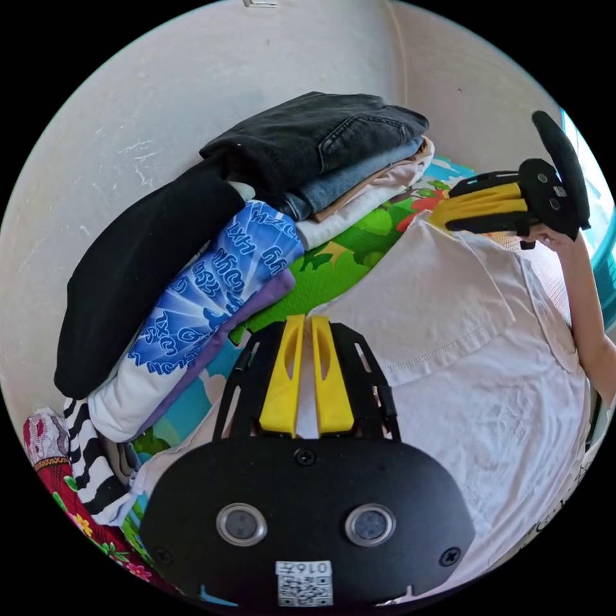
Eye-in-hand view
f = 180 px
camera range to point (x=375, y=472) (centimetres) = 4.0
depth of point (x=352, y=417) (centimetres) = 6.2
point (x=421, y=418) range from camera (centimetres) = 14.2
